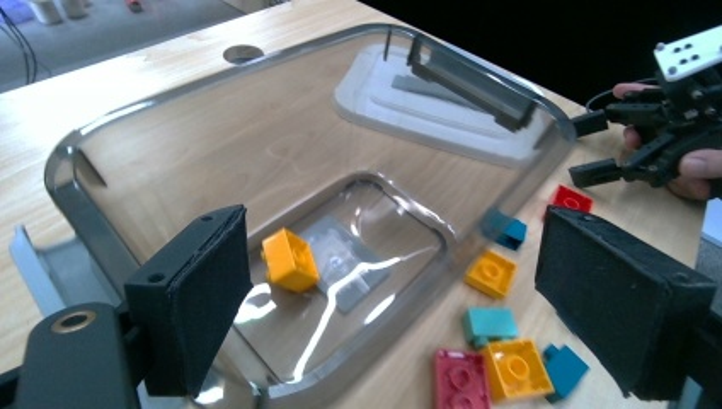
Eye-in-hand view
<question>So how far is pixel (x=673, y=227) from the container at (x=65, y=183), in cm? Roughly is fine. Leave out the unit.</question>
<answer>47</answer>
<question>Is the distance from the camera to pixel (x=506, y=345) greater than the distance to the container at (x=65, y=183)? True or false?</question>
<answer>true</answer>
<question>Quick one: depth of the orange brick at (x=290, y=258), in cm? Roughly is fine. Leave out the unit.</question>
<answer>24</answer>
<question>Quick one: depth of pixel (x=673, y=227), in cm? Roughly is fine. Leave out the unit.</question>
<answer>35</answer>
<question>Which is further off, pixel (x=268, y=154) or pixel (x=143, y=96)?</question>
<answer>pixel (x=143, y=96)</answer>
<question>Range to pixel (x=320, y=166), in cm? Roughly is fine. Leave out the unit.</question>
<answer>31</answer>
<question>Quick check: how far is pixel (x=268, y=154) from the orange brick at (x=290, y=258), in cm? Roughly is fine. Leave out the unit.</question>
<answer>8</answer>
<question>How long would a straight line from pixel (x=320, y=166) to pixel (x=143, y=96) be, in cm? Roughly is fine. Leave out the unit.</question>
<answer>22</answer>
